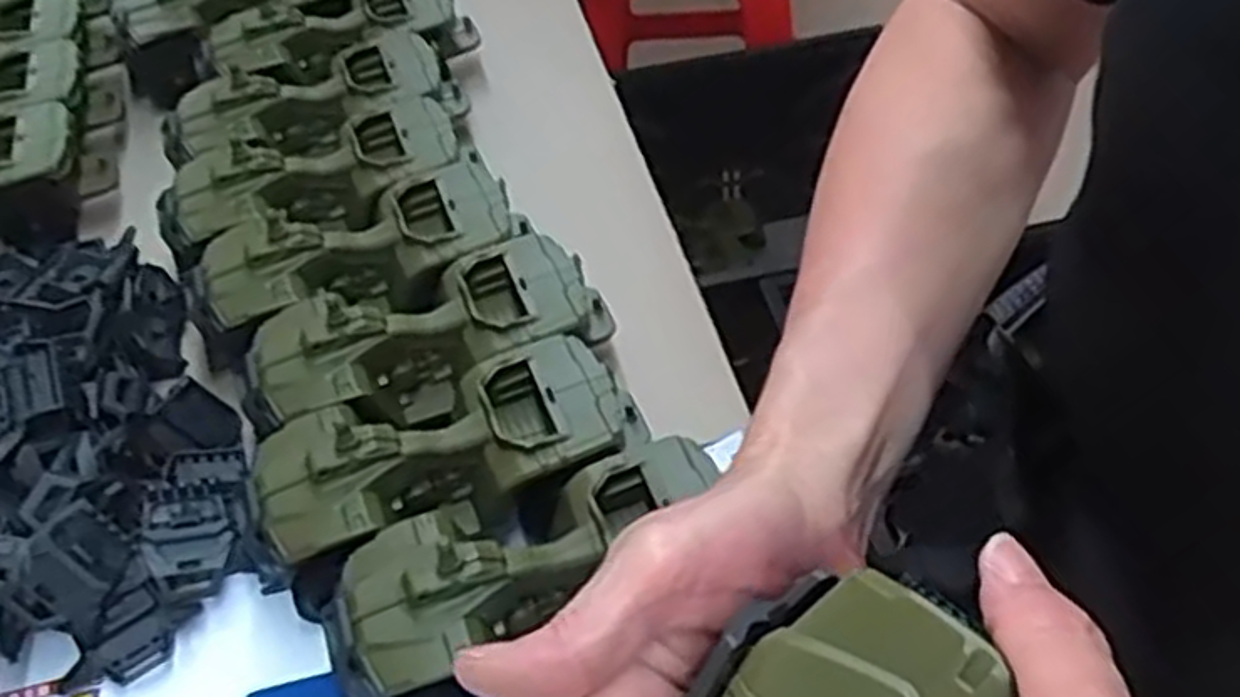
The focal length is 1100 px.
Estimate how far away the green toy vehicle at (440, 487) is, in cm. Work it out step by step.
Opposite edges: (255, 492), (676, 492)
Actual span ≈ 20.7 cm
Span in the image = 676 − 255 = 421 px
Depth = focal length × actual span ÷ span in the image = 1100 × 20.7 ÷ 421 = 54.1 cm
